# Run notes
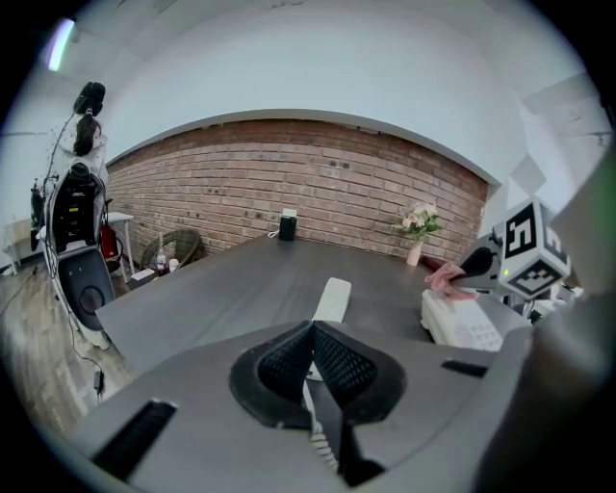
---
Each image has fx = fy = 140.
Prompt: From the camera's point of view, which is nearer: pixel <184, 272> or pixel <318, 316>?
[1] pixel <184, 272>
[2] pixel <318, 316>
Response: [2]

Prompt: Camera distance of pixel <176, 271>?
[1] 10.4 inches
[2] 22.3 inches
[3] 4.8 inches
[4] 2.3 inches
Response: [1]

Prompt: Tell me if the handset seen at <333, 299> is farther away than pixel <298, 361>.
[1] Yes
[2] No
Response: [1]

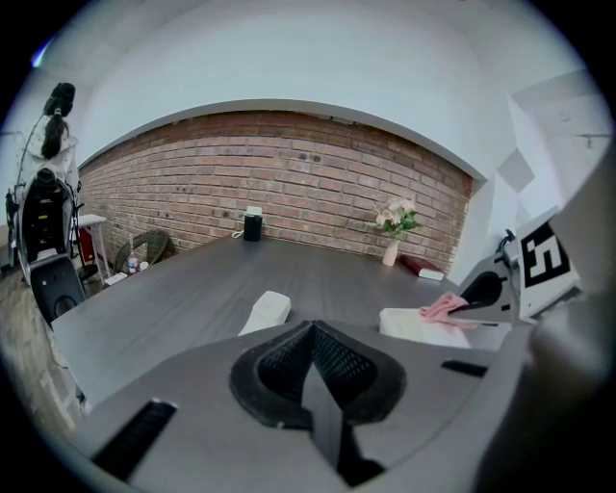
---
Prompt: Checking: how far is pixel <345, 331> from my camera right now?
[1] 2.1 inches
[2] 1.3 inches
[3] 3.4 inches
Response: [3]

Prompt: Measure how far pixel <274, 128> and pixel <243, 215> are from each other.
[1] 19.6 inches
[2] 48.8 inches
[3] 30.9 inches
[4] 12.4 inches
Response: [1]

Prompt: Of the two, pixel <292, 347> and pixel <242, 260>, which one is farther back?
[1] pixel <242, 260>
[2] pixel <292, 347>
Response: [1]

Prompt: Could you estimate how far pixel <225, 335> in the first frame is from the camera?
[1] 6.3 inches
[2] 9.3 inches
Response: [1]

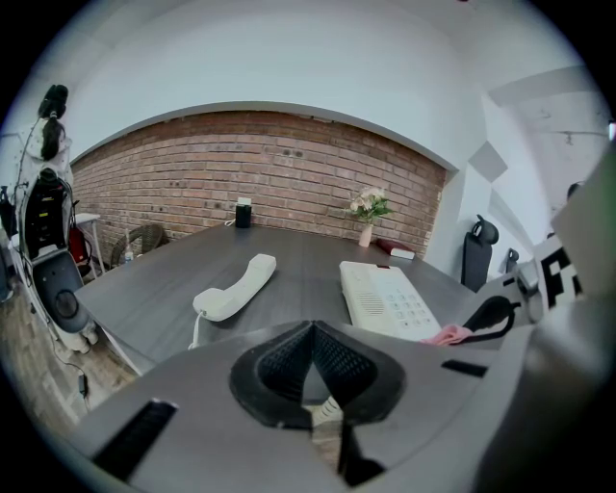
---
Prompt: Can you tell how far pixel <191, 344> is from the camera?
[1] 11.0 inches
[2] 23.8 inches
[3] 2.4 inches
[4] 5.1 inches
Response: [4]

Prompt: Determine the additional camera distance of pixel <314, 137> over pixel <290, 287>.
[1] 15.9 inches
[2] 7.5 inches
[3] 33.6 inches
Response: [1]

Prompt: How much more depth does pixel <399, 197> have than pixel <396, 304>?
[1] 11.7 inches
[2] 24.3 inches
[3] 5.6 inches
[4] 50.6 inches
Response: [2]

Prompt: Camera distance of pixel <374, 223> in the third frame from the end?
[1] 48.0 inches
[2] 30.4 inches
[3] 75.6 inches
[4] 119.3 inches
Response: [2]

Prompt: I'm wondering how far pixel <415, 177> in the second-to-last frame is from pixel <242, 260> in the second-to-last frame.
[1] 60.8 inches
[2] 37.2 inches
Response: [2]

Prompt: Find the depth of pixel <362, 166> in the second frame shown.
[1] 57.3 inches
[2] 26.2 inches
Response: [2]

